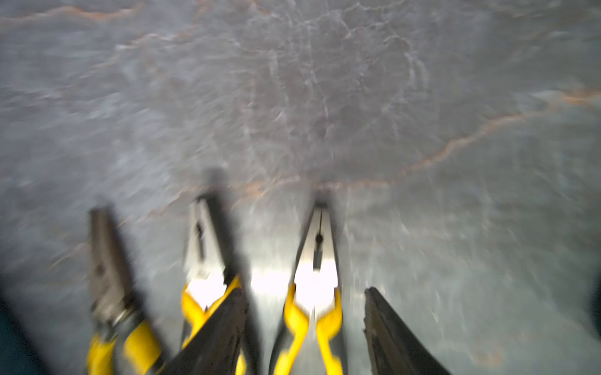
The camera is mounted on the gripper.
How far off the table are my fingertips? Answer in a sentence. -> I'd estimate 3.6 cm.
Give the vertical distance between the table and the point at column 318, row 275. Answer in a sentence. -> It's 1.6 cm up.
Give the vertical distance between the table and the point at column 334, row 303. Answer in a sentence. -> It's 1.6 cm up.
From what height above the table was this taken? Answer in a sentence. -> The camera is at 11.6 cm.
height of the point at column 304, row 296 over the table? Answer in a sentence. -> It's 1.6 cm up.
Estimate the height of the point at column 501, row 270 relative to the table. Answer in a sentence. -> Its height is 0.0 cm.
